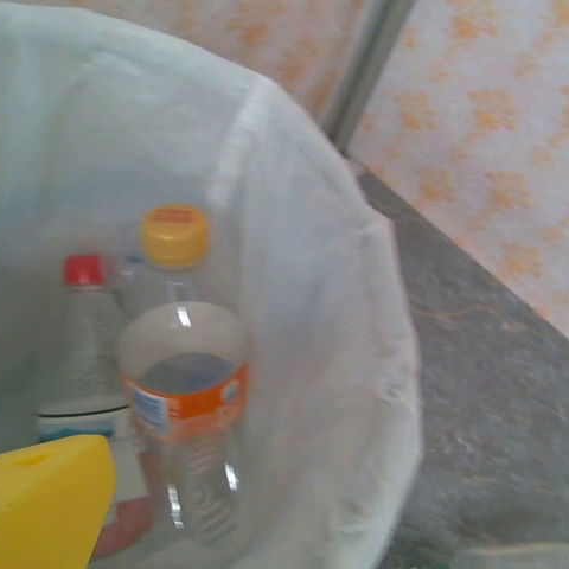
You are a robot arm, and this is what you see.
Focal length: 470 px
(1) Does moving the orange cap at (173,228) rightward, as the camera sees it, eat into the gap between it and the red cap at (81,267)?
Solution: no
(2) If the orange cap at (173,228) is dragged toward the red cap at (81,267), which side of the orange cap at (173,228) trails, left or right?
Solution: right
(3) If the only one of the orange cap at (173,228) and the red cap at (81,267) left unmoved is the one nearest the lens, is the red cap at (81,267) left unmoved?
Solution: no
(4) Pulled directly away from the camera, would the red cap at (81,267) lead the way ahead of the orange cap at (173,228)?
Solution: yes
